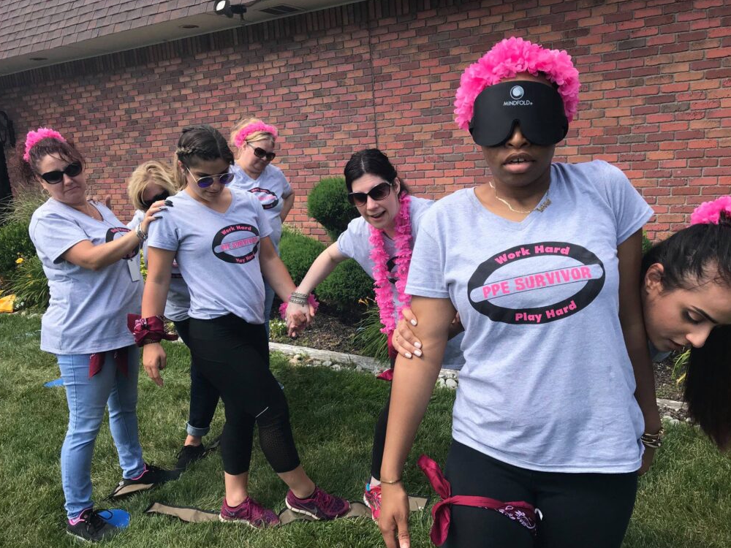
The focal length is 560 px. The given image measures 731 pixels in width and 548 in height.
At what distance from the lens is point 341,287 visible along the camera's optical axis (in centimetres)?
596

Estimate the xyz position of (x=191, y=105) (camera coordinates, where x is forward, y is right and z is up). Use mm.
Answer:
(8755, -2734, 2643)

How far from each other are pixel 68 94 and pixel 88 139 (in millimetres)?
934

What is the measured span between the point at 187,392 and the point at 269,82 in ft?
16.0

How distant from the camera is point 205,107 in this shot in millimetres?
8630

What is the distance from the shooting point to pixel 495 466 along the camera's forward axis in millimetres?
1563

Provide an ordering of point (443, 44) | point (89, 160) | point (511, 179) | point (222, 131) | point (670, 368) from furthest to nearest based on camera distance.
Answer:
point (89, 160) → point (222, 131) → point (443, 44) → point (670, 368) → point (511, 179)

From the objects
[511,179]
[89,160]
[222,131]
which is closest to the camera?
[511,179]

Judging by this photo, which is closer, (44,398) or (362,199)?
(362,199)

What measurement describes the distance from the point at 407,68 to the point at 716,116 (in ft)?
11.1

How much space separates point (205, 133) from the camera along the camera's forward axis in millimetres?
2987

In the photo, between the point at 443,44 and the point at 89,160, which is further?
the point at 89,160

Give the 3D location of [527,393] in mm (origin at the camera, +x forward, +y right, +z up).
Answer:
(1481, 429, -316)

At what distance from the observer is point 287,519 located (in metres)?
3.09

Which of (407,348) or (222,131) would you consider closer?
(407,348)

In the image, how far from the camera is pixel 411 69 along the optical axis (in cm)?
683

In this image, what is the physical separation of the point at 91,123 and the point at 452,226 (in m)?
10.2

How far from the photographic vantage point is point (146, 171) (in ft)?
12.0

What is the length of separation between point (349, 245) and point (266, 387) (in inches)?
35.0

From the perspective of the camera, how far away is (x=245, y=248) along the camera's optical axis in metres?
3.02

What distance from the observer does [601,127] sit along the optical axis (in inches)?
234

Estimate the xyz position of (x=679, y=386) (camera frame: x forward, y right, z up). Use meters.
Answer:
(4.40, 2.47, -0.88)

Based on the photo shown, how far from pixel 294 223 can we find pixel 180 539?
5.72 m
